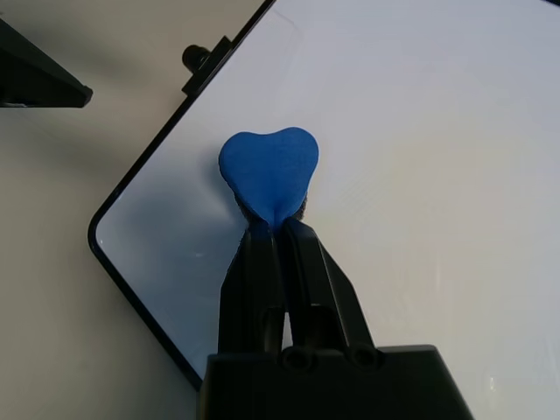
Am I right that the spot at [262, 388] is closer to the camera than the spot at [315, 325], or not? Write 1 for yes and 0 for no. 1
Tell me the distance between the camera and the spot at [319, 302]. Somewhere near 8 centimeters.
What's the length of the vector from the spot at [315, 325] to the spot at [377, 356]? About 2 centimeters, straight-line.
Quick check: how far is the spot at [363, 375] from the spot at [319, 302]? Looks like 2 centimeters.
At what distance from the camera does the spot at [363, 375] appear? 6 centimeters.
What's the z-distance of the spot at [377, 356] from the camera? 7 centimeters, roughly.
